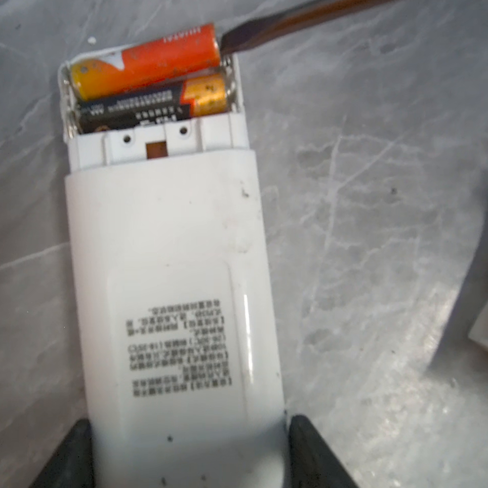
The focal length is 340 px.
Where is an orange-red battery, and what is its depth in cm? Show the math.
Pixel: (180, 53)
Opposite edges: (72, 84), (218, 43)
Apparent size = sqrt((218 - 72)^2 + (84 - 43)^2) = 152 px
Physical size ≈ 4.3 cm
Distance = focal length * physical size / apparent size = 340 * 4.3 / 152 = 9.6 cm
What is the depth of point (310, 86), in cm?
10.4
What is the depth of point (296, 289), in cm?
10.3
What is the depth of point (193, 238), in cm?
8.8
